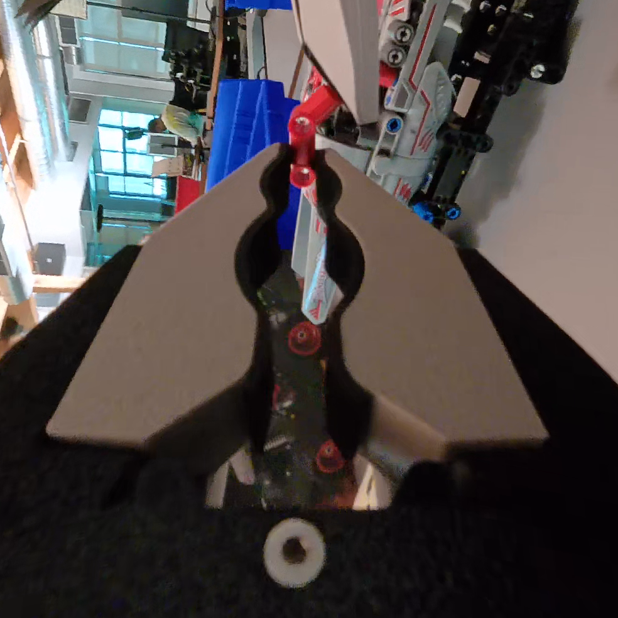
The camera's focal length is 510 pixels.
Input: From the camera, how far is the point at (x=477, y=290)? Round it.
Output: The camera is 9 cm from the point at (x=477, y=290).
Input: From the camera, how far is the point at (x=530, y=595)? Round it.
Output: The camera is 5 cm from the point at (x=530, y=595).
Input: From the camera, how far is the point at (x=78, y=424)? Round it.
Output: The camera is 7 cm from the point at (x=78, y=424).
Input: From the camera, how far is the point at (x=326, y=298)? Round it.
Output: The camera is 24 cm from the point at (x=326, y=298).
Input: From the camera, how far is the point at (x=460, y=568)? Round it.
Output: The camera is 6 cm from the point at (x=460, y=568).
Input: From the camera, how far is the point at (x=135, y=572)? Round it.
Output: The camera is 5 cm from the point at (x=135, y=572).
